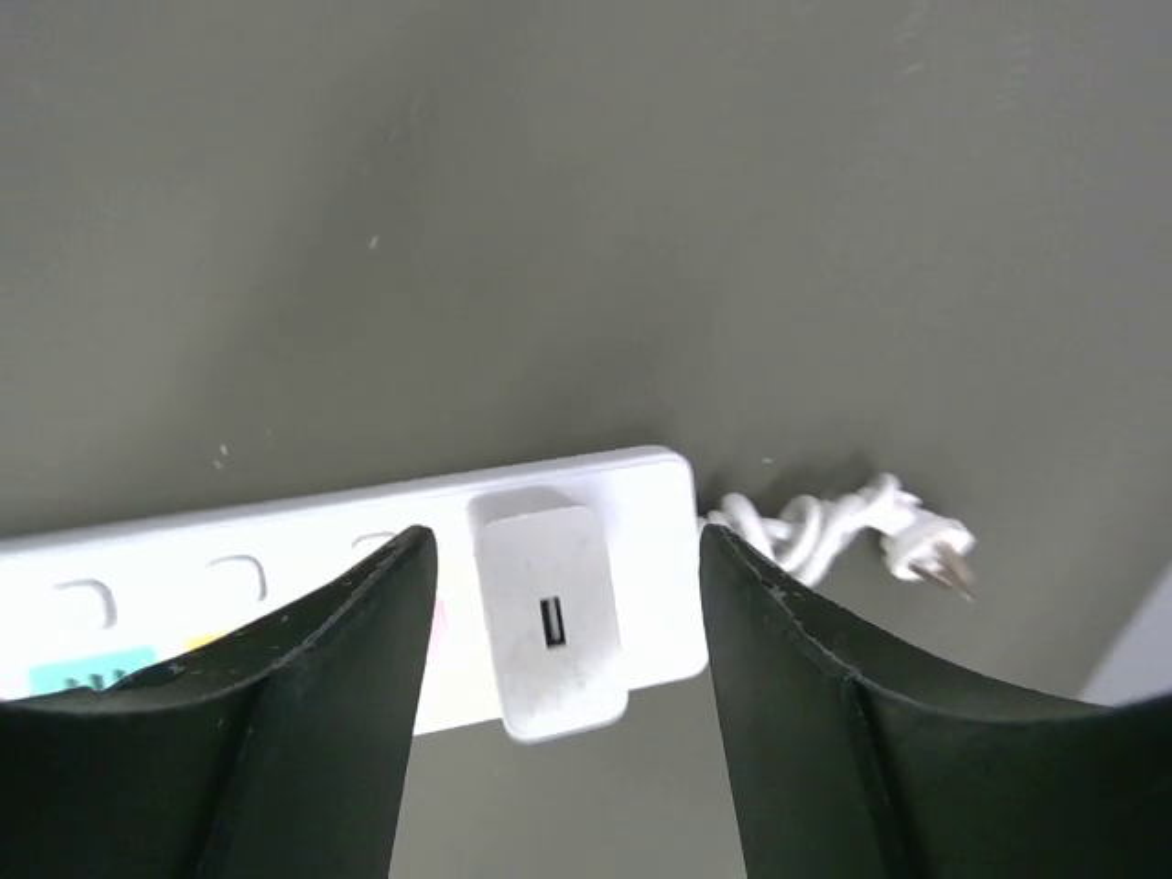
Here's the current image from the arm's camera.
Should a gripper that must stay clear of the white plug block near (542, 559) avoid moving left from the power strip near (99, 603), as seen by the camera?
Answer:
no
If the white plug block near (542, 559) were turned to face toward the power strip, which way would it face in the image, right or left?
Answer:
left
